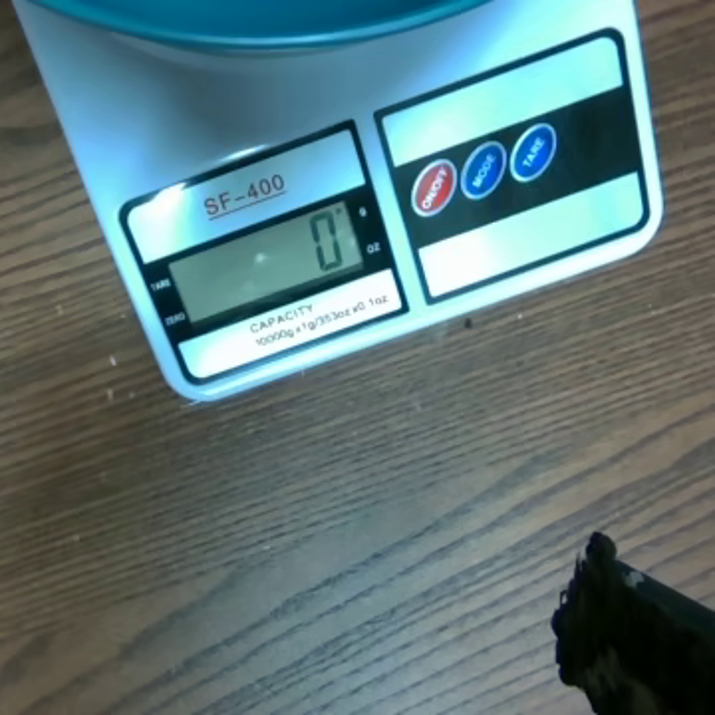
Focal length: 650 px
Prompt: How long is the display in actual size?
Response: 5.2 centimetres

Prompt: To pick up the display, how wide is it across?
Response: 1.8 centimetres

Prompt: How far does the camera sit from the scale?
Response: 17.7 centimetres

